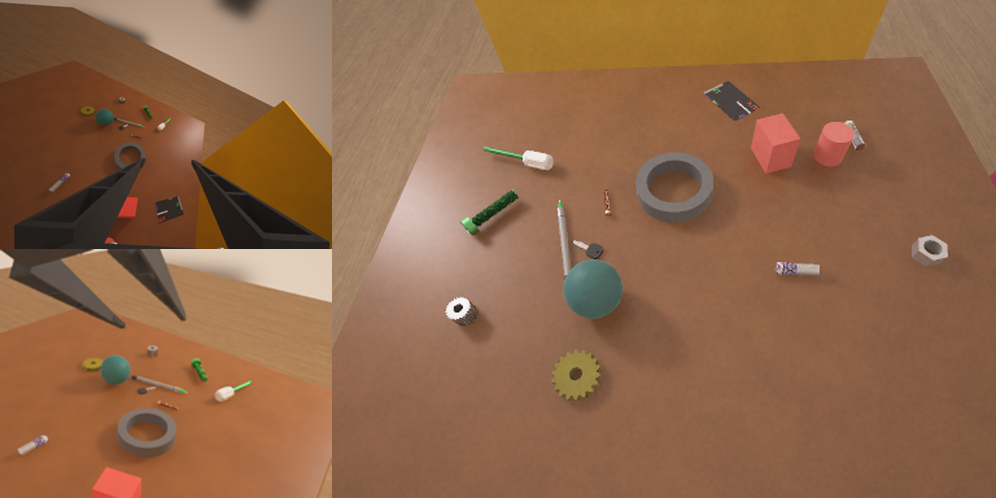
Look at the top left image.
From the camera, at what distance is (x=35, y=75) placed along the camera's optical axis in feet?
1.779

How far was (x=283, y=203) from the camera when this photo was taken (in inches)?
14.81

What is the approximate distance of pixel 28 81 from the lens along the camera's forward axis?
1.666 ft

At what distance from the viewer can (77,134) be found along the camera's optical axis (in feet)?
1.418

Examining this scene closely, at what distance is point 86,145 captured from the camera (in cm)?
42.1

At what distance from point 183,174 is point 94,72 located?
2.400 ft

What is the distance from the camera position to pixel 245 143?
646 mm

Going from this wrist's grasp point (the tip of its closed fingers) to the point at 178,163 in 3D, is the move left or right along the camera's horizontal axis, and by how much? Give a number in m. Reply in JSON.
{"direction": "right", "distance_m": 0.047}

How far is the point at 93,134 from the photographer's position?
0.452m

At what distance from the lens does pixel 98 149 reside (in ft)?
1.394

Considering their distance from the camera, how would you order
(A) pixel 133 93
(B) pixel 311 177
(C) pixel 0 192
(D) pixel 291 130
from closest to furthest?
(C) pixel 0 192 < (B) pixel 311 177 < (D) pixel 291 130 < (A) pixel 133 93

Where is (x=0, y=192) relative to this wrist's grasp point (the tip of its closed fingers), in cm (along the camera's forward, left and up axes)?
(12.0, 40.0, -11.2)

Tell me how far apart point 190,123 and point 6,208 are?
26.95 inches

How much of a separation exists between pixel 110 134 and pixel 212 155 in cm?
74.9

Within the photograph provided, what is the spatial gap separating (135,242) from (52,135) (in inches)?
16.46

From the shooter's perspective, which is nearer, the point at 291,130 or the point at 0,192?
the point at 0,192

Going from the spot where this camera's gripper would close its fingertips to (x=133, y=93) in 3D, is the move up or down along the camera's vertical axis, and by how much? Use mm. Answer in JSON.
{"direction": "up", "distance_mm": 230}

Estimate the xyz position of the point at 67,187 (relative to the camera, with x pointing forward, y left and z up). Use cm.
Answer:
(33.1, 27.4, -17.6)

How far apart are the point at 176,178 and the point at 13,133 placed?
0.553 metres

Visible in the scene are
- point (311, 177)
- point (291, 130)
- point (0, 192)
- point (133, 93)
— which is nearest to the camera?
point (0, 192)

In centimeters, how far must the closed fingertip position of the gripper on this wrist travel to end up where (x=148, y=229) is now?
29.8

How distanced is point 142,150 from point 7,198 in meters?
0.342

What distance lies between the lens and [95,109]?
518 millimetres

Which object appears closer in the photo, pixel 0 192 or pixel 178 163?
pixel 0 192

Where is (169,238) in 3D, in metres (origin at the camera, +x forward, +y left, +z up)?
(0.333, -0.008, -0.319)

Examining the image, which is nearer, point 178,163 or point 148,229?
point 148,229

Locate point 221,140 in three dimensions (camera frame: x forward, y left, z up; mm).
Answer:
(2180, -1019, -292)
